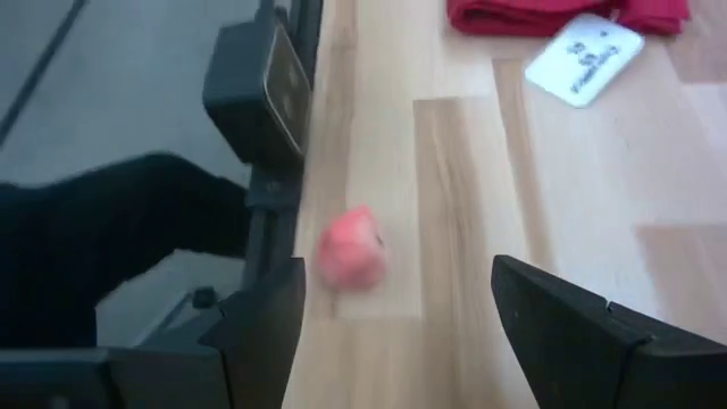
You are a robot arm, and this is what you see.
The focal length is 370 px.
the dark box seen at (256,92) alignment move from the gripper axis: Left 5.0 cm, up 4.7 cm
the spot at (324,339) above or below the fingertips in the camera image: Below
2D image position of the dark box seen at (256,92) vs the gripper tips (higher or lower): Higher
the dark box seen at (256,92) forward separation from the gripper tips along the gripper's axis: 4.3 cm
